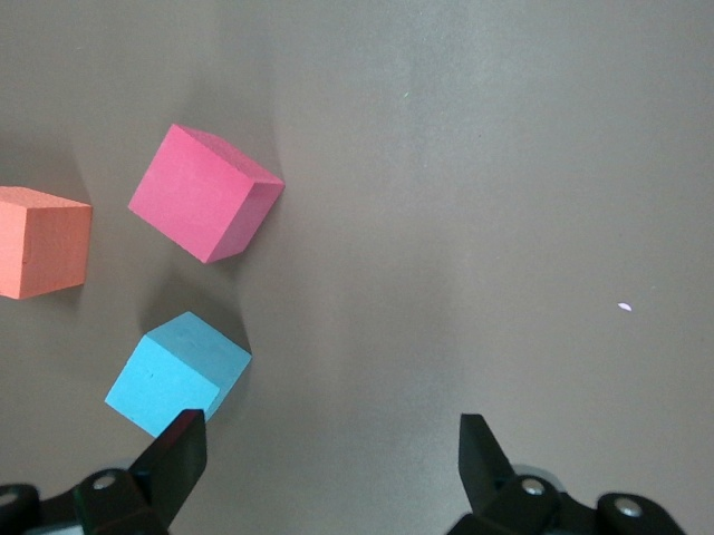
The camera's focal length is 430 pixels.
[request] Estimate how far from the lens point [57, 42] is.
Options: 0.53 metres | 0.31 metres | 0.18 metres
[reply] 0.31 metres
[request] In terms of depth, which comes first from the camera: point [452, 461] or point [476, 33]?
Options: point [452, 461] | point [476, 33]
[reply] point [476, 33]
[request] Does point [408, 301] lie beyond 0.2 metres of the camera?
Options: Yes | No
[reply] Yes
